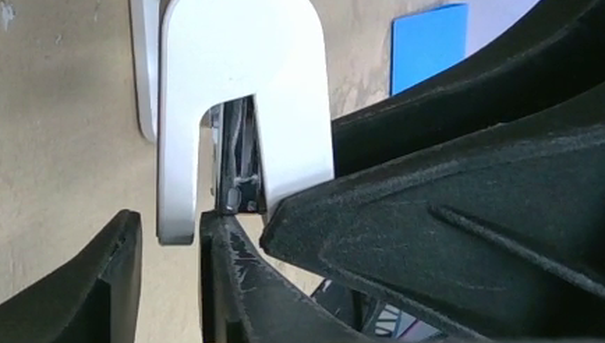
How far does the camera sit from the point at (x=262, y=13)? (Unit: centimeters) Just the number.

11.2

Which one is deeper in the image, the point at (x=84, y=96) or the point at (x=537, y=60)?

point at (x=84, y=96)

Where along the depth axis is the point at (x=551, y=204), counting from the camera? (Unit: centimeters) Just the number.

14.1

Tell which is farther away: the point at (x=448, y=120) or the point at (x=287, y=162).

point at (x=448, y=120)

